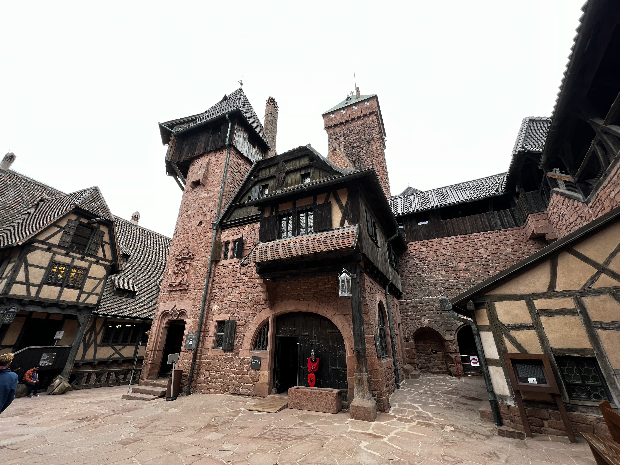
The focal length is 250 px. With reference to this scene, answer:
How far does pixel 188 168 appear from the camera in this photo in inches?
572

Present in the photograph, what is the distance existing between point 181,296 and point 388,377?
28.0ft

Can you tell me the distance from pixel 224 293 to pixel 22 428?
562cm

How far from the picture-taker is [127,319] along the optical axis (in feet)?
48.4

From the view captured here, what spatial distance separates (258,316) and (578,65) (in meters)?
9.83

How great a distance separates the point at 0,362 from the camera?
420cm

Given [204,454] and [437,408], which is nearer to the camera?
[204,454]

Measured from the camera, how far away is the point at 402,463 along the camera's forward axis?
377 centimetres

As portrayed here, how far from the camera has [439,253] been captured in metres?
13.4

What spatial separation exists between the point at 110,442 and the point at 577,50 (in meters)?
10.9

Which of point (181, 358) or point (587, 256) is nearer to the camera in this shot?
point (587, 256)

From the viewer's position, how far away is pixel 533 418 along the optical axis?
15.7ft

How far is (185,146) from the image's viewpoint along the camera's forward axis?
14.3m

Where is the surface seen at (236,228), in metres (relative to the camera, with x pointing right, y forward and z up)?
(-3.17, 10.87, 0.18)

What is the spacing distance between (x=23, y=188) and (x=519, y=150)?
25024 mm

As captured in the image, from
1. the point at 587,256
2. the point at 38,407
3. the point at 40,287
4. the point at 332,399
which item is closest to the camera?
the point at 587,256

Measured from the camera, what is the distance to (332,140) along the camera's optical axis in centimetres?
2339

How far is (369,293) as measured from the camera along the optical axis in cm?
781

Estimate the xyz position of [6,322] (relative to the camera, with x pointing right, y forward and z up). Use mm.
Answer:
(-12184, 10094, -3634)

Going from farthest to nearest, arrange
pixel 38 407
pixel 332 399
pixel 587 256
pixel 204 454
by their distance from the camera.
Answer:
pixel 38 407 > pixel 332 399 > pixel 587 256 > pixel 204 454

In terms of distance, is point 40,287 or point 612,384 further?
point 40,287

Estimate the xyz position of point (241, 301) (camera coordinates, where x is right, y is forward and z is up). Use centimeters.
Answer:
(-255, 938, -258)

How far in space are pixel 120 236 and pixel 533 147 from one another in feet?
81.1
